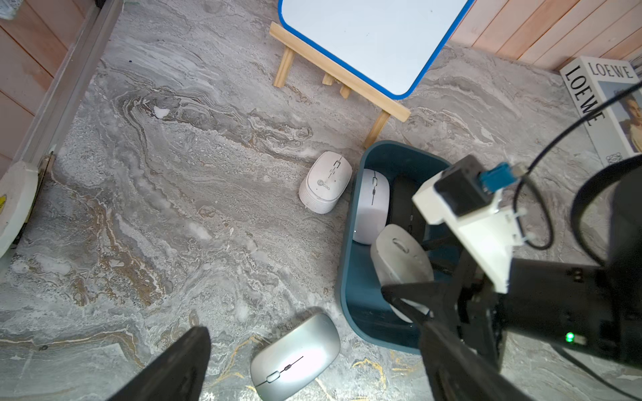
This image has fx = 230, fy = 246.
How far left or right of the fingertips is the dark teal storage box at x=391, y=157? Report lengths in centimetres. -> 10.9 centimetres right or so.
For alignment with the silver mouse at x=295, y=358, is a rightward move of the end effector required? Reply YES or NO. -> NO.
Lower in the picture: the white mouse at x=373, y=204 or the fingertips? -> The fingertips are lower in the picture.
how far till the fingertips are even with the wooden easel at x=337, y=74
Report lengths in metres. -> It's 0.281 metres.
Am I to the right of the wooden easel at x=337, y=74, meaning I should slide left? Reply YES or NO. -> NO.
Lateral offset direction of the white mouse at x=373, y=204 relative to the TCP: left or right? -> My answer: right.
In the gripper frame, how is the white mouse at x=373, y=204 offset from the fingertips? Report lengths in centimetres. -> In the end effector's own frame, reaching the white mouse at x=373, y=204 takes a move of 7.9 centimetres right, 5.5 centimetres down and 21.8 centimetres forward.
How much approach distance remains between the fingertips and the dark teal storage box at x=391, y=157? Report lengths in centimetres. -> About 25.8 centimetres along the axis.
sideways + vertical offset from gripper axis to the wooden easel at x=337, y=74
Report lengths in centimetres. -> The alignment correction needed for the wooden easel at x=337, y=74 in the gripper's frame is 2.8 centimetres right and 9.7 centimetres up.
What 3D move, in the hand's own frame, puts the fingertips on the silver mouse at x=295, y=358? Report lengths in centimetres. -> Move the gripper 2.5 centimetres left, 18.0 centimetres down and 9.4 centimetres forward.
